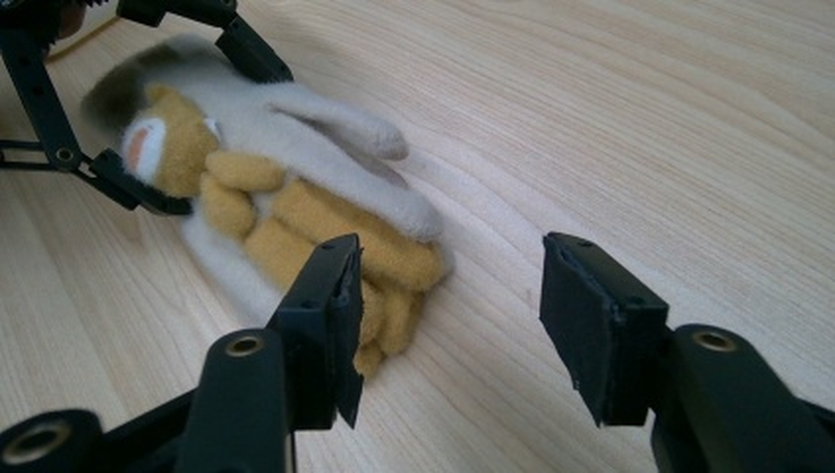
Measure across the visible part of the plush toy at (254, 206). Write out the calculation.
Real size: about 8.6 cm
Edges: (217, 277), (315, 94)
Size in the image = sqrt((315 - 217)^2 + (277 - 94)^2) = 208 px
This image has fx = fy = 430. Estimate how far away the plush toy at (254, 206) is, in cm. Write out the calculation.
Depth = focal length * real size / size in the image = 430 * 8.6 / 208 = 17.8 cm
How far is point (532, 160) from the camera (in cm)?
18.7
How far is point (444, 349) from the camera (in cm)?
15.5
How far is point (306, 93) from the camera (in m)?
0.184
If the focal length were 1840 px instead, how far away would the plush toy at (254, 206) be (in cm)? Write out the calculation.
Depth = focal length * real size / size in the image = 1840 * 8.6 / 208 = 76.1 cm
